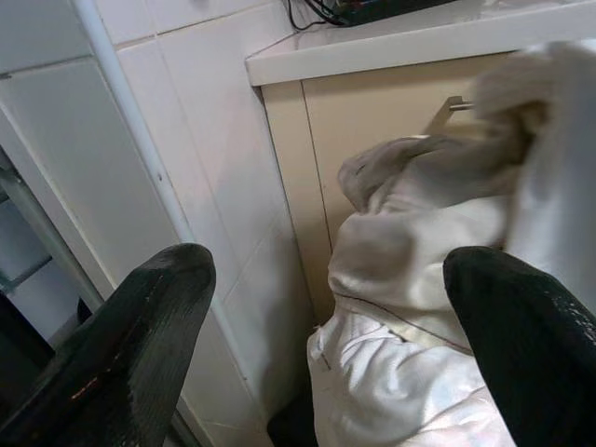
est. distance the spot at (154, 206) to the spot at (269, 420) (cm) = 39
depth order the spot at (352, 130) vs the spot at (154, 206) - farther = spot at (352, 130)
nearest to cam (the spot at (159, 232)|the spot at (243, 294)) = spot at (159, 232)
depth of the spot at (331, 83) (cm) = 45
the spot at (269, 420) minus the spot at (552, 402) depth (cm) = 49
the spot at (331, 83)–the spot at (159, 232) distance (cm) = 27
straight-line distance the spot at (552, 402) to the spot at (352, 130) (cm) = 45
